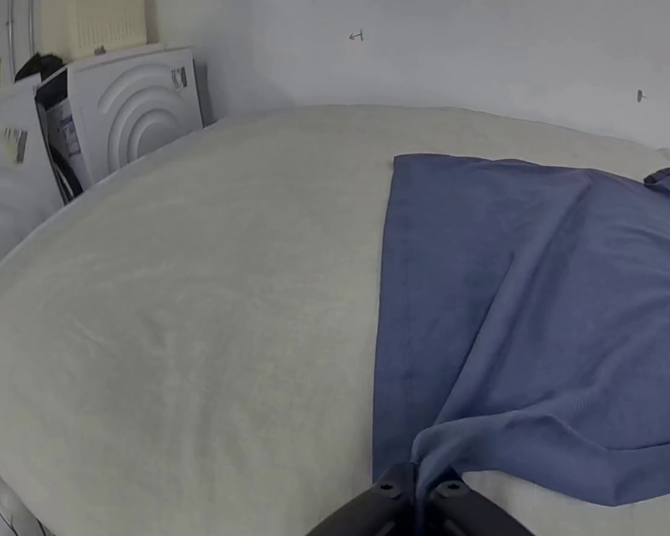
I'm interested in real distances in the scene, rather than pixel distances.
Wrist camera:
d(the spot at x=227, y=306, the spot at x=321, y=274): 76 mm
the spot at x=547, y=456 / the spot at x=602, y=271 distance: 184 mm
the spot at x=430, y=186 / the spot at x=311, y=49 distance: 1013 mm
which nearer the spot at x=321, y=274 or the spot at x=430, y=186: the spot at x=321, y=274
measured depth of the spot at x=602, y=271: 219 mm
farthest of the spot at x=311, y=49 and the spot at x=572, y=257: the spot at x=311, y=49
